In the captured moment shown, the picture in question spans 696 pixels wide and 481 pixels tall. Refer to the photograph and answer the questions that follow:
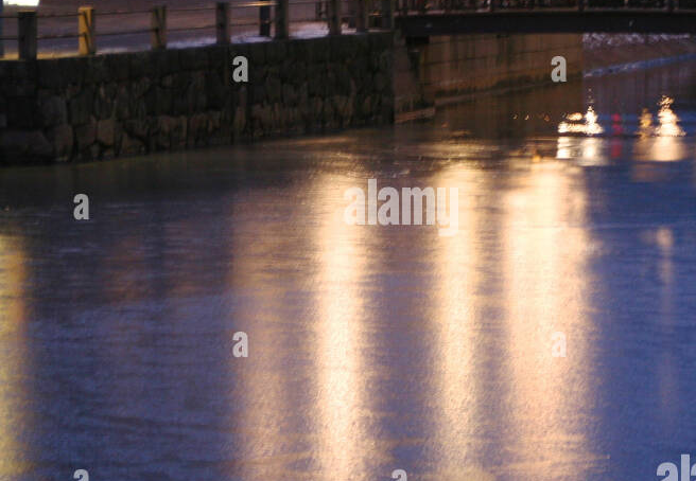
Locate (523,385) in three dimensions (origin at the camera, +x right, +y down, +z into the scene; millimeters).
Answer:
(958, 790, 11990)

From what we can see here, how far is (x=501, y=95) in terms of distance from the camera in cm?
4787

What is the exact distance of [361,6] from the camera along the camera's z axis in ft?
121

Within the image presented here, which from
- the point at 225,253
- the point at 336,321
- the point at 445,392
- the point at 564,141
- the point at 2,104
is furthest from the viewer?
the point at 564,141

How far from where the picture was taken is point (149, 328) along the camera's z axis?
1412cm

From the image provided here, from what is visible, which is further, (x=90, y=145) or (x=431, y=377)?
(x=90, y=145)

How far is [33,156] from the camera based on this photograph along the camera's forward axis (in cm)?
2587

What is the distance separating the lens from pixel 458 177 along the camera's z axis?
2550 cm

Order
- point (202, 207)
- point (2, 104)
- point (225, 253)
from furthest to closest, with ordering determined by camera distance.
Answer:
point (2, 104) > point (202, 207) > point (225, 253)

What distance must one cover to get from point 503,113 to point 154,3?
12.3 m

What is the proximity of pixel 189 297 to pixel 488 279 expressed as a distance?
2291 mm

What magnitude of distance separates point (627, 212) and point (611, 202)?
98cm

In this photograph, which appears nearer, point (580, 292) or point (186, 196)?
point (580, 292)

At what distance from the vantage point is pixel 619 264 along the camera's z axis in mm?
17172

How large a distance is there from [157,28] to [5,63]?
11.4 ft

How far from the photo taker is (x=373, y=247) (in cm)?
1839

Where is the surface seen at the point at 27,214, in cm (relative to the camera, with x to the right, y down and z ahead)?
(-302, -24, 2082)

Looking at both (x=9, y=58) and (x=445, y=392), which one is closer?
(x=445, y=392)

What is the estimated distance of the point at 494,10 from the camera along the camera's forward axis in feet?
141

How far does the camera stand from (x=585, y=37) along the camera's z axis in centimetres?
6284

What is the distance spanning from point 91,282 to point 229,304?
5.20ft

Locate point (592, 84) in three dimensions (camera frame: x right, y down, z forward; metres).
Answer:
(5.84, -3.74, 52.53)

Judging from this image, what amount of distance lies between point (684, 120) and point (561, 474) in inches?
1109
